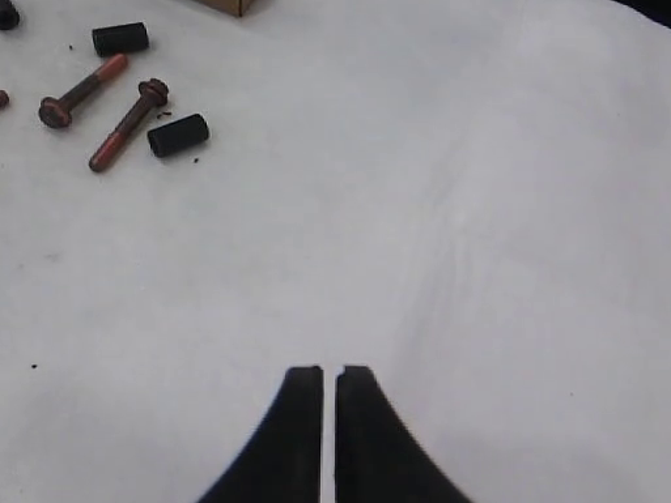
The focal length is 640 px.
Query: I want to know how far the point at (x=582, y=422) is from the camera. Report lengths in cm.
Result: approx. 35.3 cm
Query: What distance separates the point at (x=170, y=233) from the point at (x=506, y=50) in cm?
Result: approx. 31.1 cm
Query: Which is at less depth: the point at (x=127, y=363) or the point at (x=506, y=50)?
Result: the point at (x=127, y=363)
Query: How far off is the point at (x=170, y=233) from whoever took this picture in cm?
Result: approx. 37.0 cm
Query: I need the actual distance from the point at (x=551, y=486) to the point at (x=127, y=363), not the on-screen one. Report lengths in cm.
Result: approx. 22.4 cm
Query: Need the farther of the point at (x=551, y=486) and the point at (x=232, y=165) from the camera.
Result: the point at (x=232, y=165)
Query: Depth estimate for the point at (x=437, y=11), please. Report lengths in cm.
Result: approx. 52.0 cm
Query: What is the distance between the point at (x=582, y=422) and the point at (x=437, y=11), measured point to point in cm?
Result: approx. 34.0 cm
